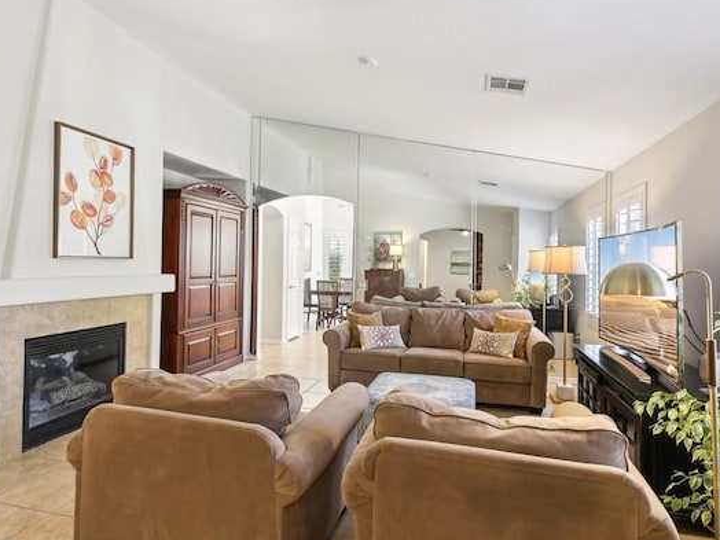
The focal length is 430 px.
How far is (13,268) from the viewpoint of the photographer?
114 inches

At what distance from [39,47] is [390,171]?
3.85 m

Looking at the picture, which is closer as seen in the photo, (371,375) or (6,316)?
(6,316)

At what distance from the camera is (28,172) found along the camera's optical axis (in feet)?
9.75

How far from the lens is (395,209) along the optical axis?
5.85 m

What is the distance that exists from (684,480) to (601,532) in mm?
1215

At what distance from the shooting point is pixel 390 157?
581 centimetres

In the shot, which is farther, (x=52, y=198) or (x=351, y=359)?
(x=351, y=359)

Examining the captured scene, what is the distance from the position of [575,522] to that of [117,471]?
5.18ft

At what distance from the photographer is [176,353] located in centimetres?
462

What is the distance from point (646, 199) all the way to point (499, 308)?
5.93 feet

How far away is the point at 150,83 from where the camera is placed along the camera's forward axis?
4114 mm

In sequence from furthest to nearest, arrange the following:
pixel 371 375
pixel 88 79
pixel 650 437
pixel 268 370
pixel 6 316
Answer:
pixel 268 370, pixel 371 375, pixel 88 79, pixel 6 316, pixel 650 437

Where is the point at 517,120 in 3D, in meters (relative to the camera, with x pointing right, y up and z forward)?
(1.48, 1.40, 3.95)

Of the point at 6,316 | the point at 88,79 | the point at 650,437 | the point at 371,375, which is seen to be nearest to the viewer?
the point at 650,437

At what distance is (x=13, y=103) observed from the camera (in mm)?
2901

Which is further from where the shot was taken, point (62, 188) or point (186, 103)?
point (186, 103)

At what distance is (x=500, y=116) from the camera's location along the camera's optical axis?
394cm

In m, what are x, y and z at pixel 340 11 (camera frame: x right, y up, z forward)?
(-0.12, 1.67, 2.79)

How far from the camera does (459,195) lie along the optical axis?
18.7ft

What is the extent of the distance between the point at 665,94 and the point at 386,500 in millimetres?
3211

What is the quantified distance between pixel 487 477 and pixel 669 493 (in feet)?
5.47

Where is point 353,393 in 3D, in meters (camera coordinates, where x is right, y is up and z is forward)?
(-0.03, -0.64, 2.22)
